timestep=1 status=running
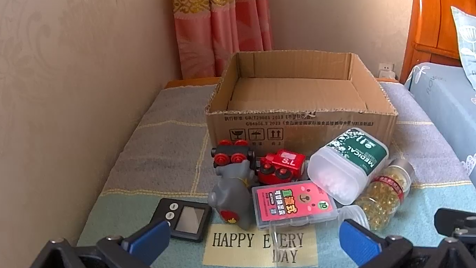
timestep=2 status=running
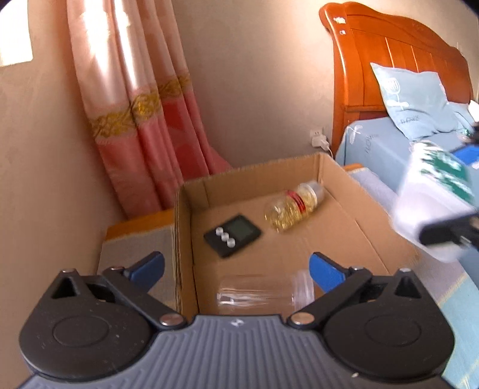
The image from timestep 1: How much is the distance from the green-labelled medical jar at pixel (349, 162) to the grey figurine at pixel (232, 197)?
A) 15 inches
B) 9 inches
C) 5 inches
C
